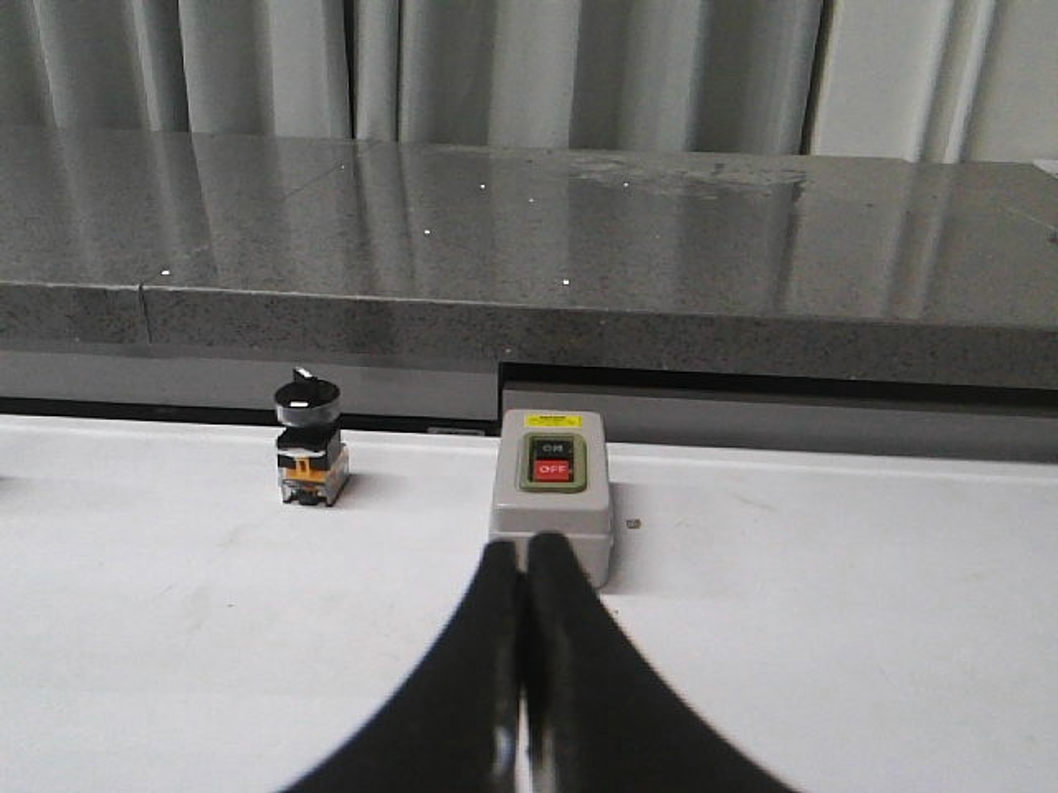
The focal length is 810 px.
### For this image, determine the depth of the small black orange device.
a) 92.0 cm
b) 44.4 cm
b

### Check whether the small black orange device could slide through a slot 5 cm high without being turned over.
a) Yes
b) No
b

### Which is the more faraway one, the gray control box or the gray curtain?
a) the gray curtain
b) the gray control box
a

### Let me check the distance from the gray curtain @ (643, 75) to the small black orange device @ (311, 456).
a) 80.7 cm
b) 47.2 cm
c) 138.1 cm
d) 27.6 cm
a

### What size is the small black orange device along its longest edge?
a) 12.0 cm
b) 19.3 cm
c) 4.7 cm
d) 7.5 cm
d

